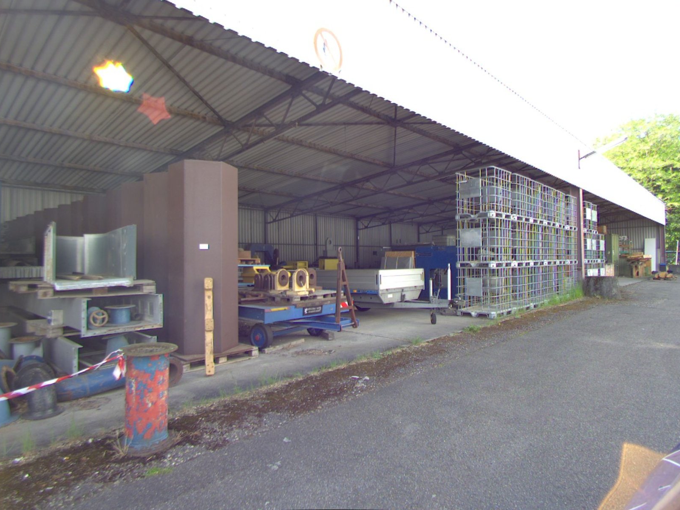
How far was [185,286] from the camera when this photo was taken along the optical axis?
5551 mm

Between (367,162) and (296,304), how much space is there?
427 inches

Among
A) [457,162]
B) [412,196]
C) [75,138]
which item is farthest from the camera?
[412,196]

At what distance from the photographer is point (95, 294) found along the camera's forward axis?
16.1ft

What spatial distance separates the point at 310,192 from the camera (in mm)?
20439

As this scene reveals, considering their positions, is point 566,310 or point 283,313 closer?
point 283,313

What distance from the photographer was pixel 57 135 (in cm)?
1129

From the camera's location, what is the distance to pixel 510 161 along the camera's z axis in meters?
17.4

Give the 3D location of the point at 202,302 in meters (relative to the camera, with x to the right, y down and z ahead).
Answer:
(-1.83, 0.61, 5.61)

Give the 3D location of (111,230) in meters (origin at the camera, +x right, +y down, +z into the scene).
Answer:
(-4.17, -0.44, 7.68)

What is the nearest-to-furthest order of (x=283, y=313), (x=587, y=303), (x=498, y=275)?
(x=283, y=313)
(x=498, y=275)
(x=587, y=303)

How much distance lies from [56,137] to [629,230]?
1635 inches

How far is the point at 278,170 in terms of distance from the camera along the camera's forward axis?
1613 centimetres

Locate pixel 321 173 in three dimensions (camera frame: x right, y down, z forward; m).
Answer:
(-0.77, -3.23, 17.34)

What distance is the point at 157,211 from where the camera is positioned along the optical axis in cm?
631

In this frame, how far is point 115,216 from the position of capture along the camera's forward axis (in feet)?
24.9

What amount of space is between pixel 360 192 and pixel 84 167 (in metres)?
12.2

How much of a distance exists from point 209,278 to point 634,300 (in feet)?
45.0

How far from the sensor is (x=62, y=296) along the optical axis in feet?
15.5

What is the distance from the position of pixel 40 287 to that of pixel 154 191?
87.2 inches

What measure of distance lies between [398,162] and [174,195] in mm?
12320

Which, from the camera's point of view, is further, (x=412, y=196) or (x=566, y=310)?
(x=412, y=196)

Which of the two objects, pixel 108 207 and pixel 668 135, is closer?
pixel 108 207
